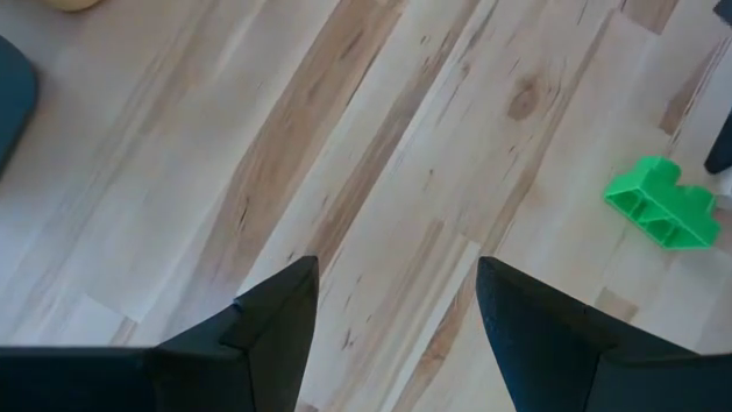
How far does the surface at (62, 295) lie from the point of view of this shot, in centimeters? 24.9 cm
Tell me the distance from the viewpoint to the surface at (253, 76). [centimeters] 26.6 cm
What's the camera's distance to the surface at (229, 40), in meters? 0.266 m
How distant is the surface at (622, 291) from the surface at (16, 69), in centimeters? 43.1 cm
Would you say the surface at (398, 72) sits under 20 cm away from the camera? no
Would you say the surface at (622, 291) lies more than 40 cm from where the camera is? no
